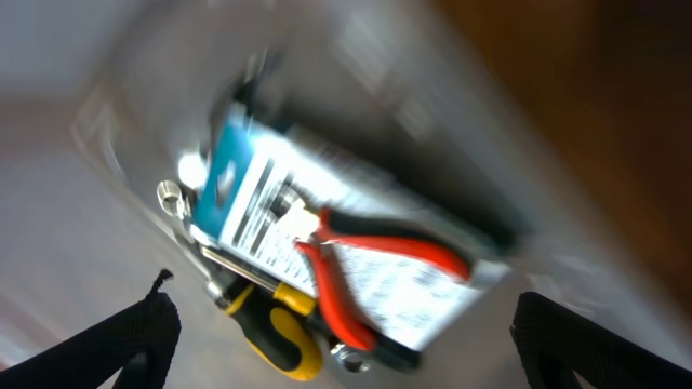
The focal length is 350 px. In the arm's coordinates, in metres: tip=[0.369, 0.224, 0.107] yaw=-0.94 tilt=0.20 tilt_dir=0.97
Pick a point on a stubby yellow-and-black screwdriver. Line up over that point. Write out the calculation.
Stubby yellow-and-black screwdriver: at (279, 339)
Spot straight below the gripper: (355, 218)
Gap right in the image ≈ -0.045 m
Gap up in the image ≈ -0.080 m
Image right, in the arm's axes = (cos(yaw), sin(yaw)) = (cos(-0.94), sin(-0.94)) = (0.590, -0.808)
Image up, in the arm's axes = (-sin(yaw), cos(yaw)) = (0.808, 0.590)
Move = gap right × image right + gap up × image up = -0.045 × (0.590, -0.808) + (-0.080) × (0.808, 0.590) = (-0.091, -0.011) m
New position = tip + move = (0.369, 0.224) + (-0.091, -0.011) = (0.278, 0.213) m
Distance to move = √((-0.091)² + (-0.011)²) = 0.092 m
Lined up to begin with (within 0.02 m)? 0.092 ≥ 0.02, so no
